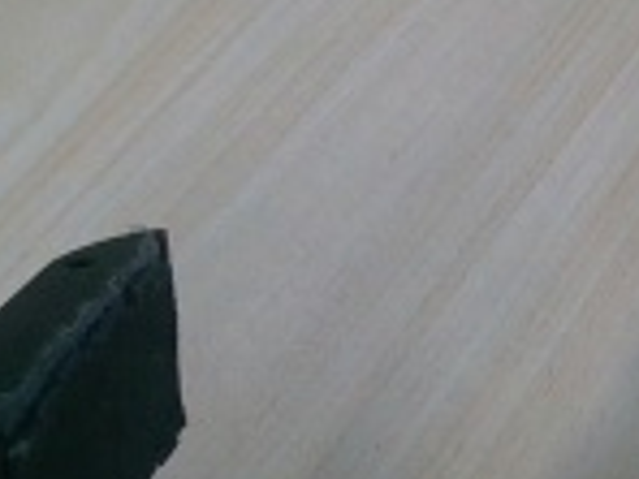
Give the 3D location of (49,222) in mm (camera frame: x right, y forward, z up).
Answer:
(-42, 156, 3)

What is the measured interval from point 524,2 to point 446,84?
0.086ft

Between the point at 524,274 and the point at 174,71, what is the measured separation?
72 millimetres

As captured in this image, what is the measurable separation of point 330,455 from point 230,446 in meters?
0.014

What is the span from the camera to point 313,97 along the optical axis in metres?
0.167

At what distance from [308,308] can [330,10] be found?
6.2 centimetres

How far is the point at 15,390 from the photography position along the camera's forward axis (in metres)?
0.070

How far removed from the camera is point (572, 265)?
0.148 metres

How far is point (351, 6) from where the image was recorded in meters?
0.178

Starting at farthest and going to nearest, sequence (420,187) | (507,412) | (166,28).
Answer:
(166,28), (420,187), (507,412)

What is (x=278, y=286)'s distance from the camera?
14.8 centimetres

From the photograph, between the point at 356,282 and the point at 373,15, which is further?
the point at 373,15

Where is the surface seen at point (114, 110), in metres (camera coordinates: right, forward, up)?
(-0.035, 0.167, 0.022)

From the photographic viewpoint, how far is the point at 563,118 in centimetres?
16.2

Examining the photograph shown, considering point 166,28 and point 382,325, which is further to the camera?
point 166,28

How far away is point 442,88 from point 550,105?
0.064 feet

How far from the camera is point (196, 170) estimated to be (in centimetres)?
16.0

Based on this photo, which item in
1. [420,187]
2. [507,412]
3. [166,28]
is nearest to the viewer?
[507,412]

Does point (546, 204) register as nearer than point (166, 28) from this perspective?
Yes

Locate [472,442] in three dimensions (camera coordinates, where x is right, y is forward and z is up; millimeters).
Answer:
(22, 134, -29)

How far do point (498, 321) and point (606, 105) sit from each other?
0.048 m

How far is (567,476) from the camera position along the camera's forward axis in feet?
0.427

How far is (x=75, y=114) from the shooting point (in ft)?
0.548
